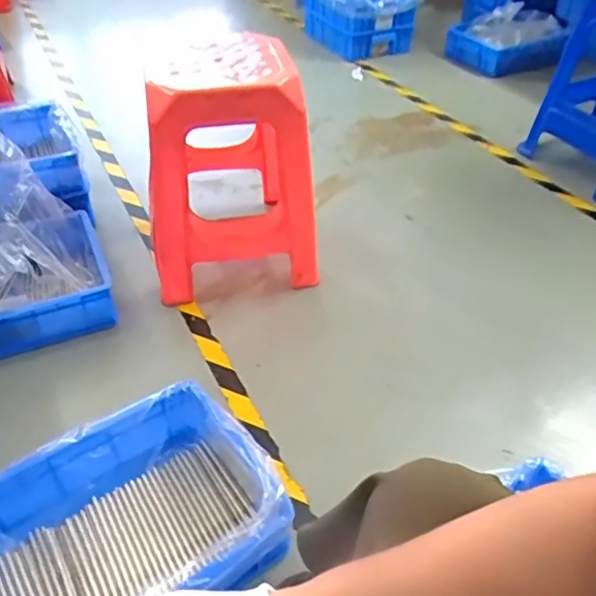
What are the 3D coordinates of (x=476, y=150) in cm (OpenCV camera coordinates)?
(56.8, -46.9, 190.2)

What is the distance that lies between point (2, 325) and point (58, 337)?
10.8 cm

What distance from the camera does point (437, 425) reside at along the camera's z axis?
1137 millimetres

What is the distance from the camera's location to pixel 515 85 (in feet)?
8.112

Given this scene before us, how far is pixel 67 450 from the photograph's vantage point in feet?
2.970

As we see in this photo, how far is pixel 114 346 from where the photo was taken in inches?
50.25

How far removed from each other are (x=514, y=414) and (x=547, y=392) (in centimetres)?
8.3

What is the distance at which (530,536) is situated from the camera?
33.5 centimetres

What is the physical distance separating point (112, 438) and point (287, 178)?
0.665 meters

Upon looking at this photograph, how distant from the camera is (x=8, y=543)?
35.13 inches

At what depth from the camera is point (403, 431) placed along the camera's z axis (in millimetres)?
1160

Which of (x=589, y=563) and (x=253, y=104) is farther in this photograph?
(x=253, y=104)

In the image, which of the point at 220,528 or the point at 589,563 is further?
the point at 220,528

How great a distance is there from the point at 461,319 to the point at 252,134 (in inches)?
28.17

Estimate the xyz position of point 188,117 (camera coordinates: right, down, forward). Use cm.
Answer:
(-21.0, -34.5, 114.4)

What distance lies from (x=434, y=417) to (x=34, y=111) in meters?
1.391

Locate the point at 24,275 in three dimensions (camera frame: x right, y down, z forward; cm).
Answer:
(-56.7, -4.7, 124.0)

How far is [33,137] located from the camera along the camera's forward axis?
173.6cm

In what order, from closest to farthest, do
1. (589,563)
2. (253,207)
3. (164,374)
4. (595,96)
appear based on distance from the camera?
1. (589,563)
2. (164,374)
3. (595,96)
4. (253,207)

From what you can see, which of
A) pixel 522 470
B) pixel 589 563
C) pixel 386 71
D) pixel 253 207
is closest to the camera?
pixel 589 563

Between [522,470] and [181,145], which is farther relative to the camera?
[181,145]

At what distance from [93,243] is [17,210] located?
18.3 cm

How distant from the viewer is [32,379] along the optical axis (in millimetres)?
1202
